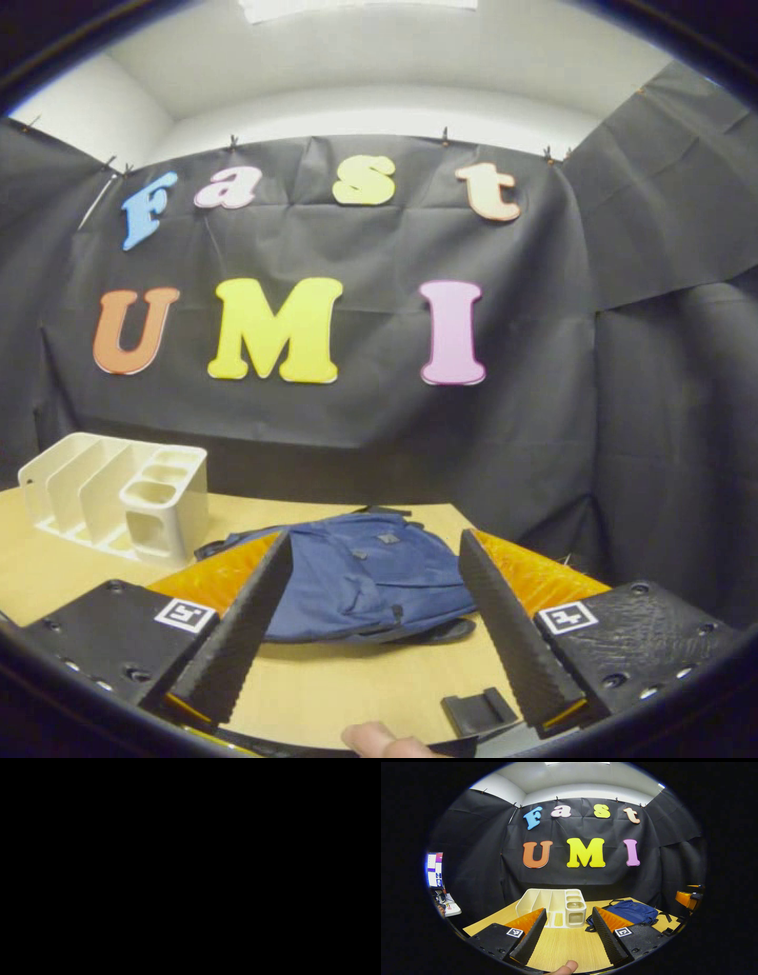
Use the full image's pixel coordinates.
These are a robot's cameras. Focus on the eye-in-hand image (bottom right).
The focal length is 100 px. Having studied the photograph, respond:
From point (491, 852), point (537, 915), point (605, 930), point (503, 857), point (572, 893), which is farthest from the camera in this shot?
point (503, 857)

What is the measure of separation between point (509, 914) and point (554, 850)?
70.2 centimetres

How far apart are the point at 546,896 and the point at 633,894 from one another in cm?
81.9

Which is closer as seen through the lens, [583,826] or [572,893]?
[572,893]

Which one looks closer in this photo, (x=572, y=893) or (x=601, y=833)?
(x=572, y=893)

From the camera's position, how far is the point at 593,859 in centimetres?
80.4

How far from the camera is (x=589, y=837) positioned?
0.82m

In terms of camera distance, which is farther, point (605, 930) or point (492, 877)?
point (492, 877)

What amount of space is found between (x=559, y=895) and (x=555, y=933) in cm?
28.4

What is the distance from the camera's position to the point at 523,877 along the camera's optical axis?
81.3cm

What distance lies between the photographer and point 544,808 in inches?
35.14

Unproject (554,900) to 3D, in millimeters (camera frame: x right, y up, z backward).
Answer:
(-98, -224, -573)

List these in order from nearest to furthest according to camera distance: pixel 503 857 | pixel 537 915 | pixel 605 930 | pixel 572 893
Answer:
pixel 605 930 → pixel 537 915 → pixel 572 893 → pixel 503 857

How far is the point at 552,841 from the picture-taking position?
84.5cm

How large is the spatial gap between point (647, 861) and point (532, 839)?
3.929ft

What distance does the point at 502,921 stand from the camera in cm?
34.2

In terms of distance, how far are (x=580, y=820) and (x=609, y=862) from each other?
1.869 ft

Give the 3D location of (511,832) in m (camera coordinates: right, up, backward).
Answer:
(-0.660, 0.490, -0.849)

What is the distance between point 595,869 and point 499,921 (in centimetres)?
84.7

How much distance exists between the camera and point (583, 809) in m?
0.84

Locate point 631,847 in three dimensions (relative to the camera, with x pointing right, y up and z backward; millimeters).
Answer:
(607, 254, -737)

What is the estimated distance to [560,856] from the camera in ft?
2.73

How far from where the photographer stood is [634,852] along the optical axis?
72.2 centimetres
